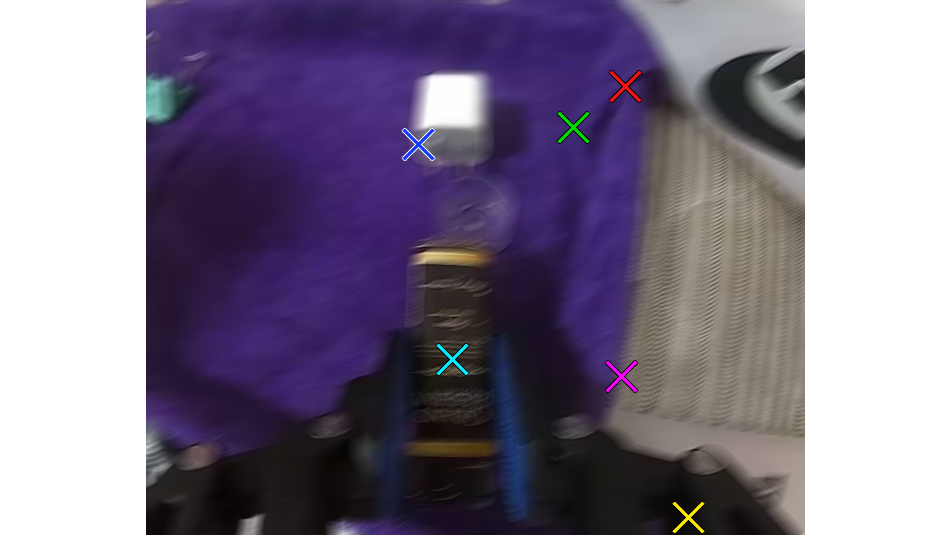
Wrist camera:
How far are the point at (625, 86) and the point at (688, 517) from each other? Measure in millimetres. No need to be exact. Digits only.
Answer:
150
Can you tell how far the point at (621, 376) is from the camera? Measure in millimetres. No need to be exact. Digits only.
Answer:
152
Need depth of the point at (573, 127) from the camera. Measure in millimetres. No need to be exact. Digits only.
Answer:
175
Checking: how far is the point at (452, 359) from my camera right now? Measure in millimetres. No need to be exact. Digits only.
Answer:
116
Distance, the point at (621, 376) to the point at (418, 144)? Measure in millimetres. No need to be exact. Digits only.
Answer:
120
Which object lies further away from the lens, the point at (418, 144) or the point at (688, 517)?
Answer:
point at (418, 144)
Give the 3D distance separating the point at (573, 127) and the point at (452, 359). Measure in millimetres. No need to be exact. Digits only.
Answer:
114
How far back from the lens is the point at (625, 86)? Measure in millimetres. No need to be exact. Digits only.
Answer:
153
